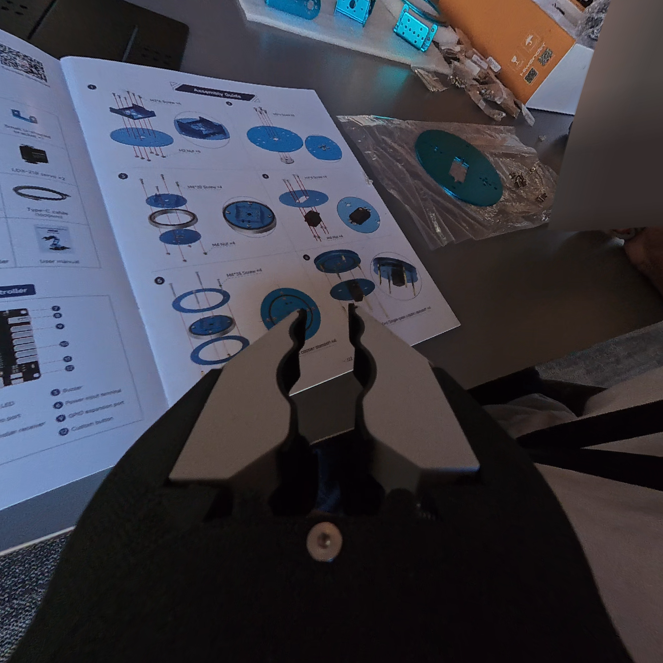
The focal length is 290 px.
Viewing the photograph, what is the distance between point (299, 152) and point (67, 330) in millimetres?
223

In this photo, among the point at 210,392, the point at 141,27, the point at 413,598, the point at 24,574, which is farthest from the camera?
the point at 24,574

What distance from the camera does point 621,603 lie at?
14.8 cm

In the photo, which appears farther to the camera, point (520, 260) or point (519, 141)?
point (519, 141)

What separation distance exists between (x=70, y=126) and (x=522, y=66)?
635 mm

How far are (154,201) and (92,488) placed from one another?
16.5cm

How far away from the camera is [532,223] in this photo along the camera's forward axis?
0.35 metres

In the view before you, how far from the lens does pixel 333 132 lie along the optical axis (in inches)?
11.54

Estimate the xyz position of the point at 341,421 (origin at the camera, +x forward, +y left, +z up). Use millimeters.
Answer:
(173, -6, -54)

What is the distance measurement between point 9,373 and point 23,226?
77mm

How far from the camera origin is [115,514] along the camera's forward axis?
0.06 m

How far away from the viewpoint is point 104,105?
0.21 metres

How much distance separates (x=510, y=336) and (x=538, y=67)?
0.50 meters

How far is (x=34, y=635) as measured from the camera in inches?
1.65

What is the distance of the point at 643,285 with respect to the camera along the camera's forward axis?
37.7 centimetres

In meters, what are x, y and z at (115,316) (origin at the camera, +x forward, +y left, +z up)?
(0.150, 0.111, 0.008)

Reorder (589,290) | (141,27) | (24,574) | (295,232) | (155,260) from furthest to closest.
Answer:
(24,574), (589,290), (141,27), (295,232), (155,260)

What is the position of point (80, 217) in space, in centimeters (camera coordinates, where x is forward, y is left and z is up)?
(16.5, 14.0, 6.3)

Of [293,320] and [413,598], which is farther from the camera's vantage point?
[293,320]

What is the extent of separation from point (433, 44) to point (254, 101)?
40.3 cm

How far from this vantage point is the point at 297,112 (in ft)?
0.94

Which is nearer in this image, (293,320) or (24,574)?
(293,320)

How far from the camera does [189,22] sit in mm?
292
